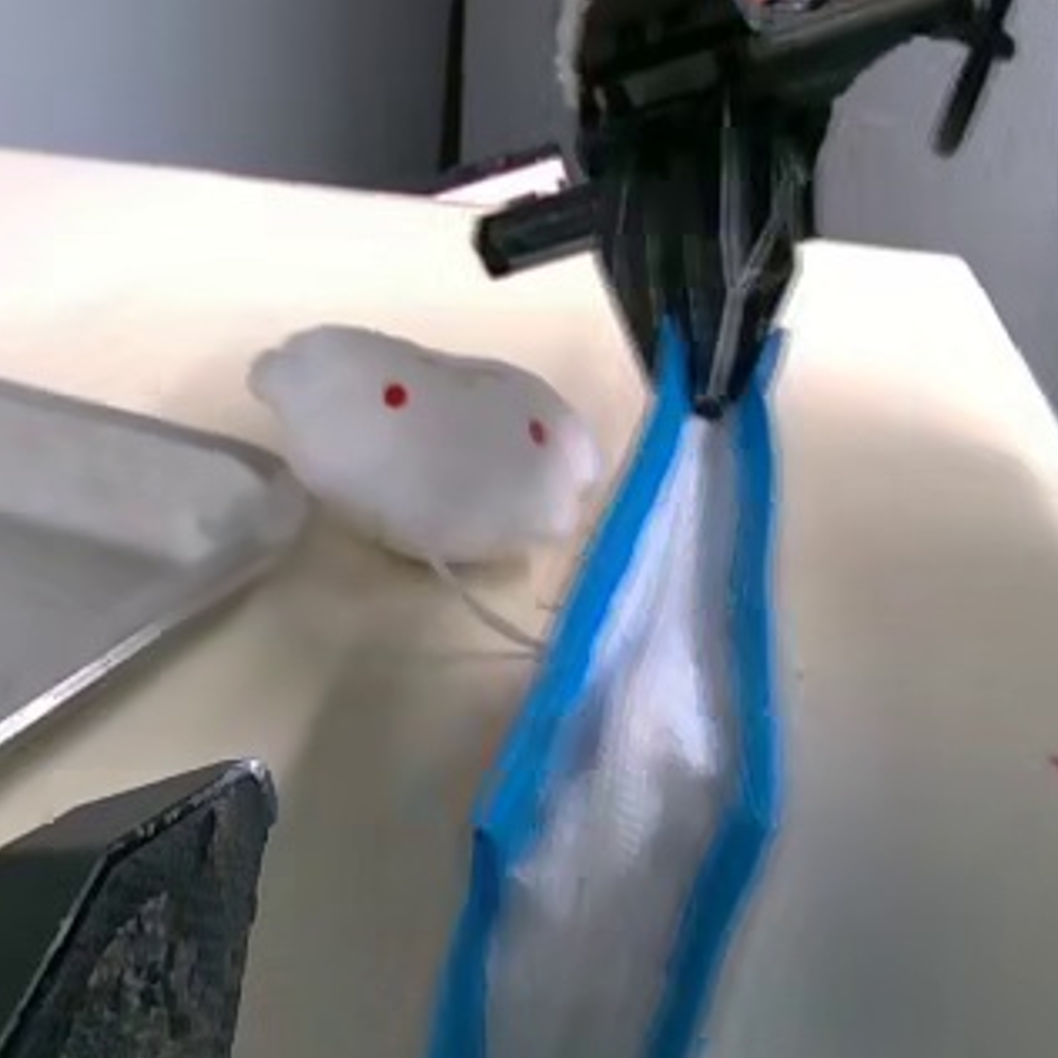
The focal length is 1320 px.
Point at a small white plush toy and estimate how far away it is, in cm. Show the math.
Pixel: (416, 436)
Edges: (385, 545), (449, 351)
Span in pixels = √((449 - 385)² + (545 - 351)²) = 204 px
Actual span ≈ 4.9 cm
Distance from the camera = focal length × actual span / span in pixels = 1320 × 4.9 / 204 = 31.7 cm
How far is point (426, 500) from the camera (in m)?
0.301
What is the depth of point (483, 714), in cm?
27.3
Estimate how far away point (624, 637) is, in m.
0.176
